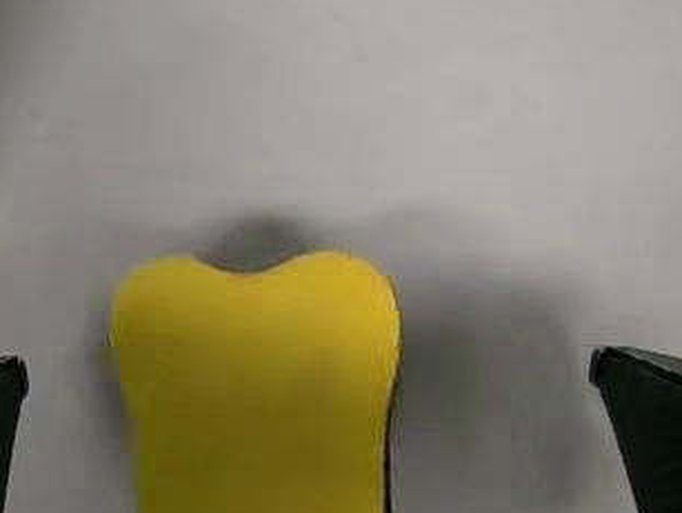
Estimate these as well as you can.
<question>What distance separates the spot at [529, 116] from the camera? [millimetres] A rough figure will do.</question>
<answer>About 118mm.</answer>
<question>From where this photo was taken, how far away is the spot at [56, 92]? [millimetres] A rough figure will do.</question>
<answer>About 110mm.</answer>
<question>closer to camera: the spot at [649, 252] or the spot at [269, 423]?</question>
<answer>The spot at [269, 423].</answer>
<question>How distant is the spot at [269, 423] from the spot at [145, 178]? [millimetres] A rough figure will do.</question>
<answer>About 38mm.</answer>
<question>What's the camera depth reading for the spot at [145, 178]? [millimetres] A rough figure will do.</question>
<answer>About 114mm.</answer>
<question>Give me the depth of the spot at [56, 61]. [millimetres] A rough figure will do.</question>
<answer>About 108mm.</answer>
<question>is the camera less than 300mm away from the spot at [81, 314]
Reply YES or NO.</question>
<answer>YES.</answer>
